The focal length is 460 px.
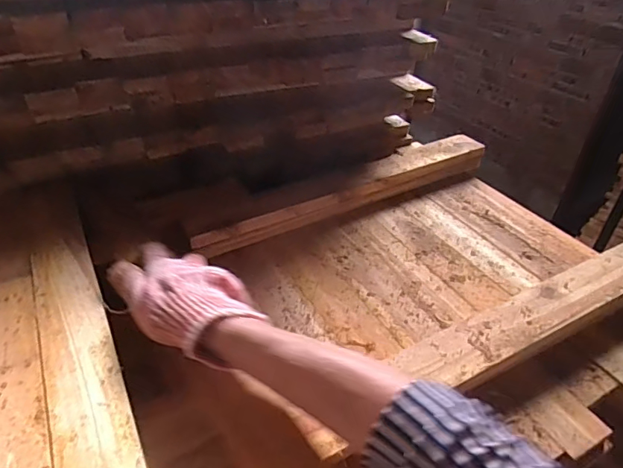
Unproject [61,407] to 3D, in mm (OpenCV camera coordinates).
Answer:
(-179, 124, 332)

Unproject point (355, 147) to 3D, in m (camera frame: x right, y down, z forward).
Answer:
(0.072, -0.139, 0.750)

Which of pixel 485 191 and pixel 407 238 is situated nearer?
pixel 407 238

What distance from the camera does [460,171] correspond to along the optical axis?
0.746 m

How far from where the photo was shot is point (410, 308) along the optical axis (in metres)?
0.515

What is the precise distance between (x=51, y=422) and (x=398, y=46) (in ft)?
2.102

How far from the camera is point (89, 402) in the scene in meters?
0.335

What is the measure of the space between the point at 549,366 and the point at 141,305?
38.2cm

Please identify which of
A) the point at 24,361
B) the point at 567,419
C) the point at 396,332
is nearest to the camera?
the point at 24,361

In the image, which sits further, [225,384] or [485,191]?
[485,191]

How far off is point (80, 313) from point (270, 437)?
0.647ft

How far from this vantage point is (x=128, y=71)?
1.878 feet

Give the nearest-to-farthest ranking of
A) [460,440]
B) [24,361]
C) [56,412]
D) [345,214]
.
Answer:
[460,440]
[56,412]
[24,361]
[345,214]

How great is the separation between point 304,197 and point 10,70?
37.9cm

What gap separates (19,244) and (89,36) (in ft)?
0.761

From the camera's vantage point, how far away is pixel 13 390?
0.342m

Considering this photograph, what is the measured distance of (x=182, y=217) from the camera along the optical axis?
1.907 ft

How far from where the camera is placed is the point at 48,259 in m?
0.456

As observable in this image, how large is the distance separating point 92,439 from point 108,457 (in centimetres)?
2.0

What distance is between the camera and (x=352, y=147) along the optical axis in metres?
0.741

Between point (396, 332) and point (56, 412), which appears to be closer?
point (56, 412)

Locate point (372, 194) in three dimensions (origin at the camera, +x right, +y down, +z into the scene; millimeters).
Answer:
(87, -57, 668)

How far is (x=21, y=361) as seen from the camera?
0.362 meters
